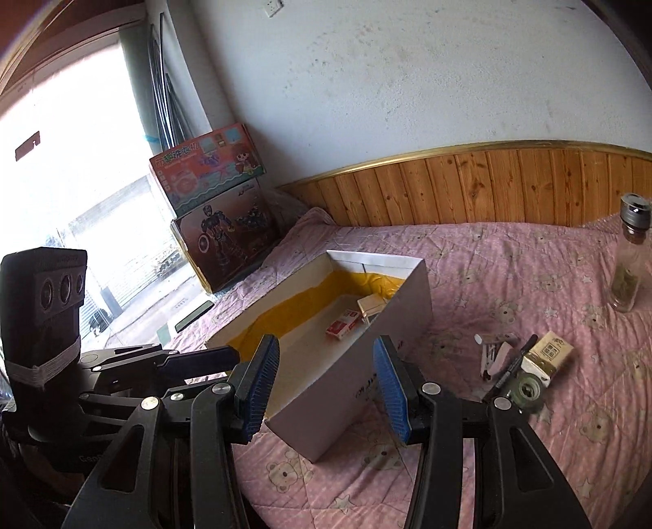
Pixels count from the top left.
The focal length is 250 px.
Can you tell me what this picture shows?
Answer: Black grippers with blue pads are in front of a pink bedspread holding an open white box with small packs in it, with more small items beside it and two colourful boxes stacked near a bright window.
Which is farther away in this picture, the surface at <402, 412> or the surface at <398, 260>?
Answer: surface at <398, 260>
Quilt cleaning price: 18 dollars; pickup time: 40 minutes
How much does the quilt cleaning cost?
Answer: The quilt cleaning costs 18 dollars.
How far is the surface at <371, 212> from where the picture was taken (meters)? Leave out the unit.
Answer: 0.874
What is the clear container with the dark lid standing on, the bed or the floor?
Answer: Bed
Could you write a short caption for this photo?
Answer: Black robot grippers reach toward an open box on a pink quilted bed.
